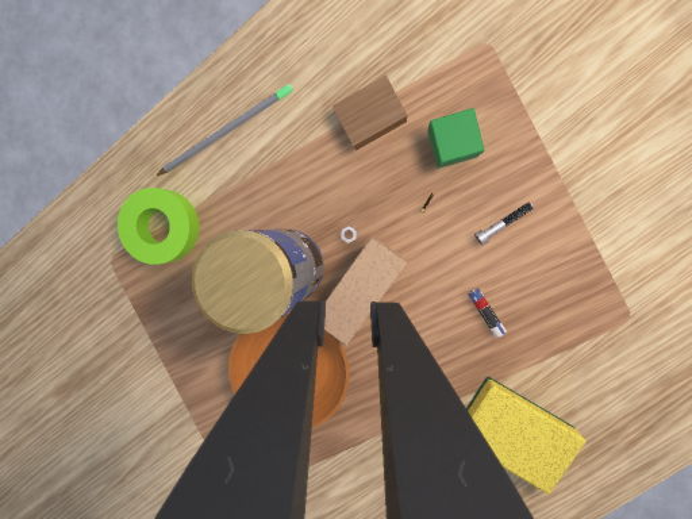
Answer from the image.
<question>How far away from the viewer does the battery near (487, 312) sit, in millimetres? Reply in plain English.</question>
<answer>Depth: 356mm.</answer>
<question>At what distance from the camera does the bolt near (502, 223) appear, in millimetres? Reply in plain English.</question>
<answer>About 350mm.</answer>
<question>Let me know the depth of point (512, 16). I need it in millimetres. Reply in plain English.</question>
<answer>Estimated at 347mm.</answer>
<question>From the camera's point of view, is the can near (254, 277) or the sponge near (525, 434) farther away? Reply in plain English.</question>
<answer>The sponge is farther.</answer>
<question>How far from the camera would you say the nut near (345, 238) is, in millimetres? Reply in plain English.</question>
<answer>Looks like 370mm.</answer>
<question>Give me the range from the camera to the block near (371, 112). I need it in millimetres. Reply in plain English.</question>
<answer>Its depth is about 344mm.</answer>
